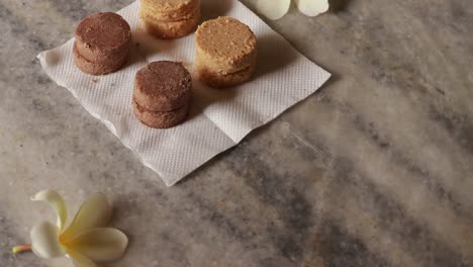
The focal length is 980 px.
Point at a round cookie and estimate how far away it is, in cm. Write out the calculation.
Position in the image: (225, 45)
Endpoints: (196, 35), (256, 55)
Size in the image = √((256 - 196)² + (55 - 35)²) = 63 px
Actual size ≈ 4.3 cm
Distance = focal length · actual size / size in the image = 980 · 4.3 / 63 = 66.9 cm
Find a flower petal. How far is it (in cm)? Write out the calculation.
Position in the image: (100, 244)
Endpoints: (65, 245), (127, 244)
Size in the image = √((127 - 65)² + (245 - 244)²) = 62 px
Actual size ≈ 3.9 cm
Distance = focal length · actual size / size in the image = 980 · 3.9 / 62 = 61.6 cm
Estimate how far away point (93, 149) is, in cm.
65.3
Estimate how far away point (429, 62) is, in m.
0.720
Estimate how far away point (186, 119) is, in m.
0.665
